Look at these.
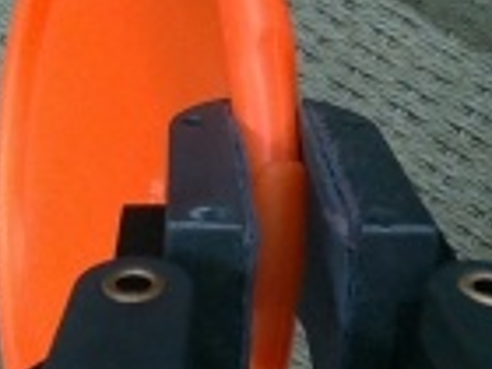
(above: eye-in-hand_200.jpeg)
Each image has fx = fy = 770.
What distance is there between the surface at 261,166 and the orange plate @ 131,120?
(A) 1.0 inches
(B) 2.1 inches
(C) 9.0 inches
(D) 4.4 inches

(D) 4.4 inches

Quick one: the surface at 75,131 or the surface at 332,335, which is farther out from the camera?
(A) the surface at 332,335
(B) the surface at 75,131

(B) the surface at 75,131

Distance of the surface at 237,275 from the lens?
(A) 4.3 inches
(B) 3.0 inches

(B) 3.0 inches

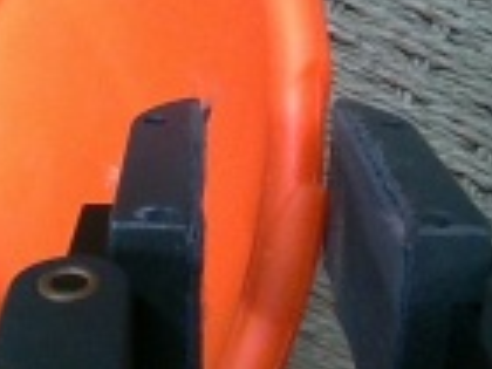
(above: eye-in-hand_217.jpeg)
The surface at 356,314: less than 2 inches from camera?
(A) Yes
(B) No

(B) No

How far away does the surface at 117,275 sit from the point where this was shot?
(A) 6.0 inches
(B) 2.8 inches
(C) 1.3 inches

(B) 2.8 inches

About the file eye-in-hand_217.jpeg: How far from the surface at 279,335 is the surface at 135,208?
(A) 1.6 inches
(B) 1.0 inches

(B) 1.0 inches

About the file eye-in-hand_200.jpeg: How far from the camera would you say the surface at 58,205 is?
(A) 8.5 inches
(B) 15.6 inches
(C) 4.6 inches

(A) 8.5 inches

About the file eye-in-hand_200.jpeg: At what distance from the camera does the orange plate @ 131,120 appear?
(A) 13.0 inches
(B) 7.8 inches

(B) 7.8 inches

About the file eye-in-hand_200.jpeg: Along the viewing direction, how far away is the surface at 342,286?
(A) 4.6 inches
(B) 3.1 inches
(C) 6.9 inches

(B) 3.1 inches

